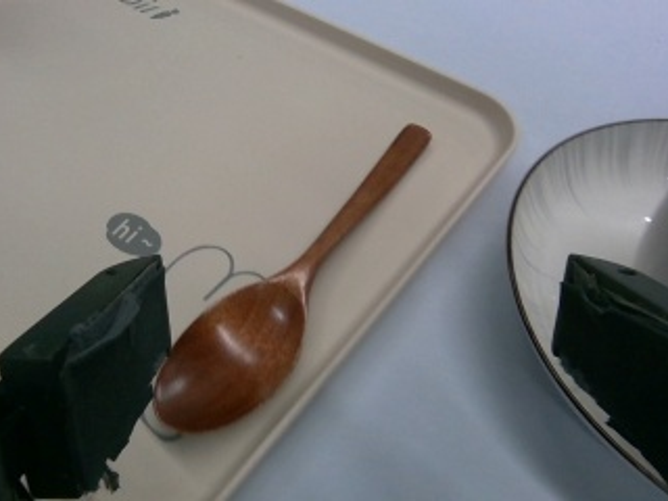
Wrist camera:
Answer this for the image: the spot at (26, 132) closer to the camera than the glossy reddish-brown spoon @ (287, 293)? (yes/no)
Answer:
No
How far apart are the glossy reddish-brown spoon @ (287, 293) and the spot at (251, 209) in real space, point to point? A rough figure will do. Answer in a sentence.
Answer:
In the real scene, the glossy reddish-brown spoon @ (287, 293) and the spot at (251, 209) are separated by 6 centimetres, point to point.
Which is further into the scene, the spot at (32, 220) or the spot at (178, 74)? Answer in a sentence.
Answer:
Of the spot at (32, 220) and the spot at (178, 74), the more distant from the viewpoint is the spot at (178, 74).
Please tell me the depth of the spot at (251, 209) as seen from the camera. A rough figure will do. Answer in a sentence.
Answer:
The distance from the camera to the spot at (251, 209) is 22 centimetres.
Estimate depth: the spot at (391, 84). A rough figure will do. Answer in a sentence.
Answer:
The picture puts the spot at (391, 84) at a depth of 27 centimetres.
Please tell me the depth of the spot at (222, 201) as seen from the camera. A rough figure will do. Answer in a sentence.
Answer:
The distance from the camera to the spot at (222, 201) is 22 centimetres.
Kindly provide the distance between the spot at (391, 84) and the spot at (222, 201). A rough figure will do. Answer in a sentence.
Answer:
The straight-line distance between the spot at (391, 84) and the spot at (222, 201) is 13 centimetres.
